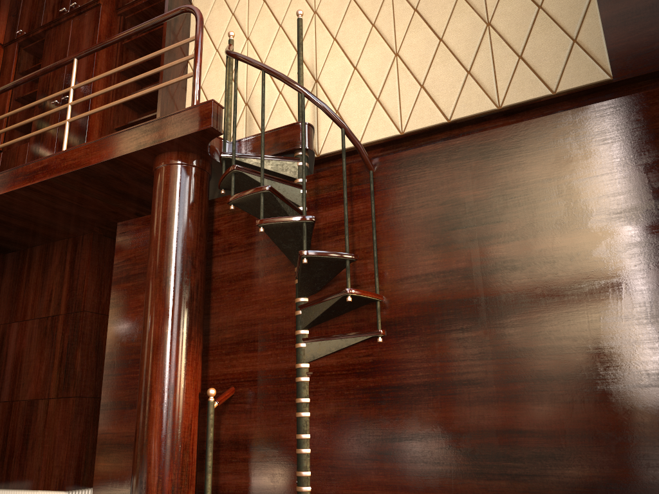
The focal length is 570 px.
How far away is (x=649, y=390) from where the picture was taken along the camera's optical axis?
2141mm

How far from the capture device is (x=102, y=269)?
4379 mm

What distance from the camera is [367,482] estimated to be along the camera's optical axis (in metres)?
2.55

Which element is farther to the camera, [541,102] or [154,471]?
[541,102]

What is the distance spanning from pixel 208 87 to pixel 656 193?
3.36 meters

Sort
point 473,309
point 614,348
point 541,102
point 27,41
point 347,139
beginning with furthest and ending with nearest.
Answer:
1. point 27,41
2. point 347,139
3. point 541,102
4. point 473,309
5. point 614,348

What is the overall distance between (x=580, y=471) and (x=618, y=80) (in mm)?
2062

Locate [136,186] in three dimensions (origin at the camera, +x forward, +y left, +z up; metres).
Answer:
(3.58, 1.21, 0.38)

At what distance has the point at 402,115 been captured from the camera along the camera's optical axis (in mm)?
3626

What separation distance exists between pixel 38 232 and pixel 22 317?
708 mm

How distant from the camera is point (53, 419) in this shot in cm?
403

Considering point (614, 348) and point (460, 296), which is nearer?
point (614, 348)

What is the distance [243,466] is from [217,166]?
1654 mm

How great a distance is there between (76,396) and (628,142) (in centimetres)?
373

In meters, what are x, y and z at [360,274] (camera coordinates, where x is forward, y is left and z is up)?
(2.83, -0.16, -0.14)

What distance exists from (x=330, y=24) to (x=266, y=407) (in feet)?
8.92

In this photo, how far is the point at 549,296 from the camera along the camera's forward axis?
239 centimetres

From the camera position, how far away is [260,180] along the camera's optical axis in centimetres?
295

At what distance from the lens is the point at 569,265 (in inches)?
94.0

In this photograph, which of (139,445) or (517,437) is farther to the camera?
(139,445)

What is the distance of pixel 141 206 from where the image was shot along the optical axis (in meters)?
3.89

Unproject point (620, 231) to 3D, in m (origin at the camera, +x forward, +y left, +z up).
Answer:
(2.33, -1.19, 0.06)

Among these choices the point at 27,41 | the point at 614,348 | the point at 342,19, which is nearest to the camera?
the point at 614,348
